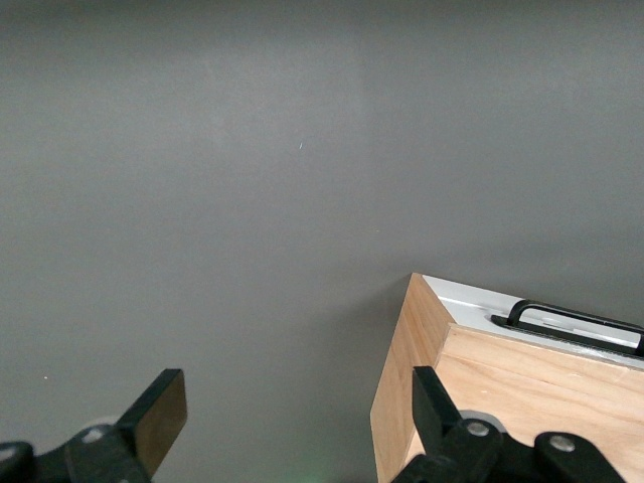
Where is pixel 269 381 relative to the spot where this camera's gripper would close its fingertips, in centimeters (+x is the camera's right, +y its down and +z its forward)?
(-8.3, 16.5, 48.5)

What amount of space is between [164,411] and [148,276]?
537 millimetres

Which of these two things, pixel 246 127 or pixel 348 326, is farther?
pixel 348 326

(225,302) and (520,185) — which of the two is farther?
(225,302)

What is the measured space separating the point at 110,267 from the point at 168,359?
0.179 metres

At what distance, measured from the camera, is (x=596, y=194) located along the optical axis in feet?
1.865

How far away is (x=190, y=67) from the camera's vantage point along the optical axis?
0.550 meters

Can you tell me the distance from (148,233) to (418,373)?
0.557m

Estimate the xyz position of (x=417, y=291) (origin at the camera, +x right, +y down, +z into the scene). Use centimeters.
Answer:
(13.0, 6.4, 55.2)

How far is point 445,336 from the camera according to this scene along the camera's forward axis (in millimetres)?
405

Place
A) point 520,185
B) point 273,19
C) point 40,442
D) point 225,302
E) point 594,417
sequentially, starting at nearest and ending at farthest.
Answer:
point 594,417, point 273,19, point 520,185, point 225,302, point 40,442

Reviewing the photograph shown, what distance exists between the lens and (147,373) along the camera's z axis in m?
0.655

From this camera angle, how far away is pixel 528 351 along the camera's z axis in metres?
0.400

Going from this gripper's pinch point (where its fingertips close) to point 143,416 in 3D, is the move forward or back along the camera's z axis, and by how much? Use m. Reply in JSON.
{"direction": "back", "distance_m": 0.047}

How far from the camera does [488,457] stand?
95mm

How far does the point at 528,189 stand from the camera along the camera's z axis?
1.873 ft

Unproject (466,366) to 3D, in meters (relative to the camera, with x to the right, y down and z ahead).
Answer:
(0.147, 0.126, 0.405)

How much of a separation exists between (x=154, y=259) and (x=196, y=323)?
123 millimetres

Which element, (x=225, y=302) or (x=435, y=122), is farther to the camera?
(x=225, y=302)

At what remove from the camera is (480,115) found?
21.71 inches

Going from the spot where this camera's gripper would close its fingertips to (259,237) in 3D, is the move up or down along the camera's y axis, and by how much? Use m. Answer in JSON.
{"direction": "up", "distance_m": 0.074}

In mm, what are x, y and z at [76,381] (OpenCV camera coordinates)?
(-425, 233, 662)

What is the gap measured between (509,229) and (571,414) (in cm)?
26.7

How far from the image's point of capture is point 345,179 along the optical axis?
0.576 metres

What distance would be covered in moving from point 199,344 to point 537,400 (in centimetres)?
48.9

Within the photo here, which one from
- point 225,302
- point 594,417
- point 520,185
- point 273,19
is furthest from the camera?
point 225,302

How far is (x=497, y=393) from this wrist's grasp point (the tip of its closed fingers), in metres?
0.327
